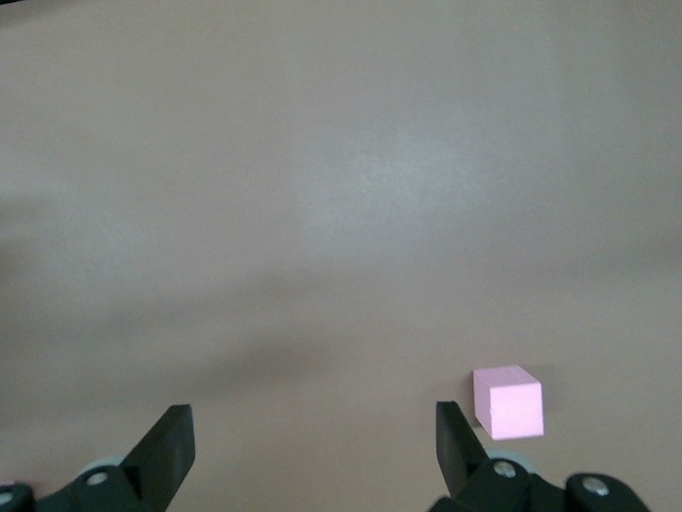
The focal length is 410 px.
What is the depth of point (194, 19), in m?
0.483
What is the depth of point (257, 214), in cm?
50.3
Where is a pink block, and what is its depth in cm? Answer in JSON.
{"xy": [507, 395], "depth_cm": 46.7}
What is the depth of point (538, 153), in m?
0.503
